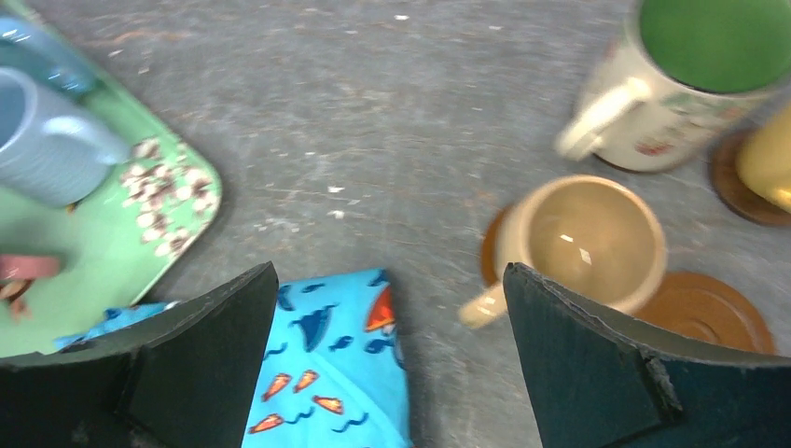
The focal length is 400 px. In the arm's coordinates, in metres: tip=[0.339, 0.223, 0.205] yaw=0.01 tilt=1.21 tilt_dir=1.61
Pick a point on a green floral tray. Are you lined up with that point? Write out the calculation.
Green floral tray: at (119, 238)
Spot straight below the gripper: (413, 320)
Error right in the picture ≈ -0.275 m
Error up in the picture ≈ 0.078 m
Picture right, in the arm's axes = (cos(yaw), sin(yaw)) = (cos(0.01), sin(0.01)) = (1.000, 0.010)
Picture up, in the arm's axes = (-sin(yaw), cos(yaw)) = (-0.010, 1.000)
Move = error right × picture right + error up × picture up = -0.275 × (1.000, 0.010) + 0.078 × (-0.010, 1.000) = (-0.276, 0.075) m
New position = tip + move = (0.339, 0.223) + (-0.276, 0.075) = (0.063, 0.298) m
Length of the move = √((-0.276)² + 0.075²) = 0.286 m
Lined up (within 0.02 m)? 0.286 ≥ 0.02, so no
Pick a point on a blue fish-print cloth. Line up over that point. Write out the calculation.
Blue fish-print cloth: at (330, 399)
Spot straight below the gripper: (413, 320)
Error right in the picture ≈ -0.056 m
Error up in the picture ≈ -0.056 m
Picture right, in the arm's axes = (cos(yaw), sin(yaw)) = (cos(0.01), sin(0.01)) = (1.000, 0.010)
Picture up, in the arm's axes = (-sin(yaw), cos(yaw)) = (-0.010, 1.000)
Move = error right × picture right + error up × picture up = -0.056 × (1.000, 0.010) + (-0.056) × (-0.010, 1.000) = (-0.055, -0.057) m
New position = tip + move = (0.339, 0.223) + (-0.055, -0.057) = (0.284, 0.166) m
Length of the move = √((-0.055)² + (-0.057)²) = 0.079 m
Lined up to begin with (within 0.02 m)? 0.079 ≥ 0.02, so no
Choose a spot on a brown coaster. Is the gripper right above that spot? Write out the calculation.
Brown coaster: at (699, 308)
Spot straight below the gripper: (413, 320)
Error right in the picture ≈ 0.219 m
Error up in the picture ≈ 0.004 m
Picture right, in the arm's axes = (cos(yaw), sin(yaw)) = (cos(0.01), sin(0.01)) = (1.000, 0.010)
Picture up, in the arm's axes = (-sin(yaw), cos(yaw)) = (-0.010, 1.000)
Move = error right × picture right + error up × picture up = 0.219 × (1.000, 0.010) + 0.004 × (-0.010, 1.000) = (0.219, 0.006) m
New position = tip + move = (0.339, 0.223) + (0.219, 0.006) = (0.558, 0.229) m
Length of the move = √(0.219² + 0.006²) = 0.219 m
Lined up (within 0.02 m)? 0.219 ≥ 0.02, so no
